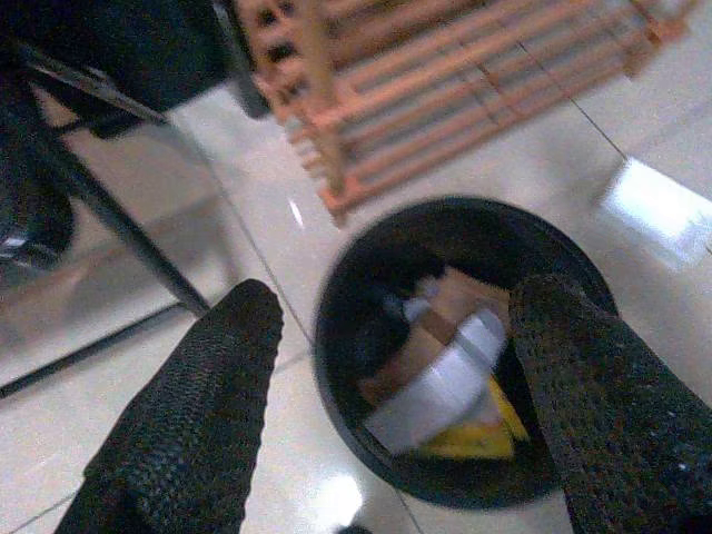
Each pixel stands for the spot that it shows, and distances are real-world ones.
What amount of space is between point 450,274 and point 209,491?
0.499m

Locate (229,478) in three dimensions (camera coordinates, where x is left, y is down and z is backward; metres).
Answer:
(0.019, 0.031, -0.066)

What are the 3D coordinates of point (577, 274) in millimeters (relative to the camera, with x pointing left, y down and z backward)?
(-190, 6, -392)

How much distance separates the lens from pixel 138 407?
62 mm

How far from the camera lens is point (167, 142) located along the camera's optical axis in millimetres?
729

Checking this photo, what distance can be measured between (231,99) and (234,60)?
0.430 ft

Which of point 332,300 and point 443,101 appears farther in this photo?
point 443,101

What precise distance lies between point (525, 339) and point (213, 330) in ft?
0.200

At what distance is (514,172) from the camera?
688mm

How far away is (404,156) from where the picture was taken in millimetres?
651

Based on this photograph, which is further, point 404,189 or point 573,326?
point 404,189

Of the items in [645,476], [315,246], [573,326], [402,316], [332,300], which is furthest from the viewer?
[315,246]

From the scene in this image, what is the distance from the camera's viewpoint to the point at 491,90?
70.8 centimetres

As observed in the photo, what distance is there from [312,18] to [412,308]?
33.9 centimetres

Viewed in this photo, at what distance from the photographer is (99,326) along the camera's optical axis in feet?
2.092

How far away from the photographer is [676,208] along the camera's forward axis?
0.656 meters

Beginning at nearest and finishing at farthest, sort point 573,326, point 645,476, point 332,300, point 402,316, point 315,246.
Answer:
point 645,476, point 573,326, point 332,300, point 402,316, point 315,246

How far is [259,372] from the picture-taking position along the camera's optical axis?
0.082m

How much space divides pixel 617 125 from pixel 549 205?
0.181m

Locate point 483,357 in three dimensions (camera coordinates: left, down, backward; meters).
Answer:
(-0.136, 0.099, -0.496)

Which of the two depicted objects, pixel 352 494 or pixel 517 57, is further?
pixel 517 57

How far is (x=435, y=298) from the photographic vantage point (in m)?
0.546

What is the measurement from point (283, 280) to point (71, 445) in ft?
1.161
